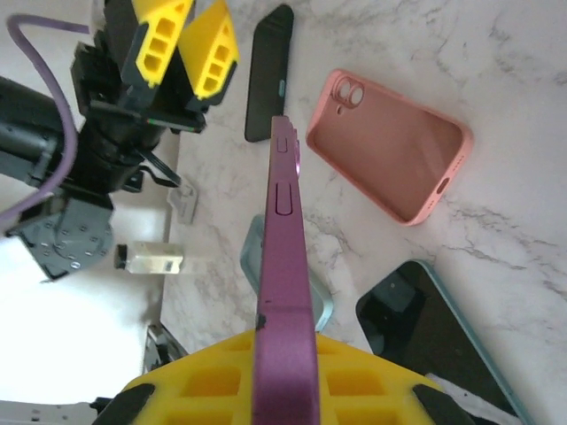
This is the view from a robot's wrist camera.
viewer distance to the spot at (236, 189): 47 cm.
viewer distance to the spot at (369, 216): 27 cm.
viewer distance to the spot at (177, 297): 62 cm.
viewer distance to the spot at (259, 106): 41 cm.
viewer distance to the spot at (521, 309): 18 cm.
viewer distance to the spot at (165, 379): 7 cm.
